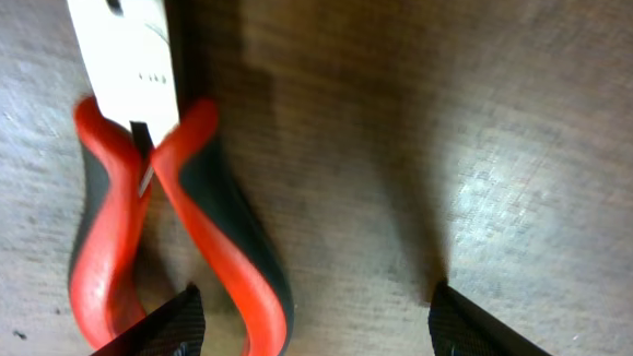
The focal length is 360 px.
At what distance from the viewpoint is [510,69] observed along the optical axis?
2.37 inches

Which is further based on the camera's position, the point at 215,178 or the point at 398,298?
the point at 398,298

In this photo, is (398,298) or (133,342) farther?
(398,298)

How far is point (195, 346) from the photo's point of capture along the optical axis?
0.291ft

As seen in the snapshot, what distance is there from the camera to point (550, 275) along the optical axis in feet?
0.301

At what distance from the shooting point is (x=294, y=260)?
0.287 feet

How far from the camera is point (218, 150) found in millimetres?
65

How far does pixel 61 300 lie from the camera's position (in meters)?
0.097

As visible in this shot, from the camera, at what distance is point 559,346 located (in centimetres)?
11.3

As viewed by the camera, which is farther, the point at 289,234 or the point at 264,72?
the point at 289,234

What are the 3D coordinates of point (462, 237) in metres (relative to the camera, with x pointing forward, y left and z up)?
(0.084, -0.035, -0.014)

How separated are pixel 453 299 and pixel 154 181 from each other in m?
0.071

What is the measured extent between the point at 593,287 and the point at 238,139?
0.332 feet

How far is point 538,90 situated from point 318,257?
0.190 feet

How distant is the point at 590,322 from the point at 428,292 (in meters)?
0.055

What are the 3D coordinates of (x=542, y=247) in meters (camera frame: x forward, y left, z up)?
(0.086, -0.055, -0.017)

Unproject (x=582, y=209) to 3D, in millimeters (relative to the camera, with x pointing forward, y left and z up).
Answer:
(78, -60, -7)

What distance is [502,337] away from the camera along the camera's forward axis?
0.210 ft

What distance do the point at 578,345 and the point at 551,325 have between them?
1.7cm

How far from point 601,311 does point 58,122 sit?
0.144 metres

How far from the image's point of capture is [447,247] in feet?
0.280
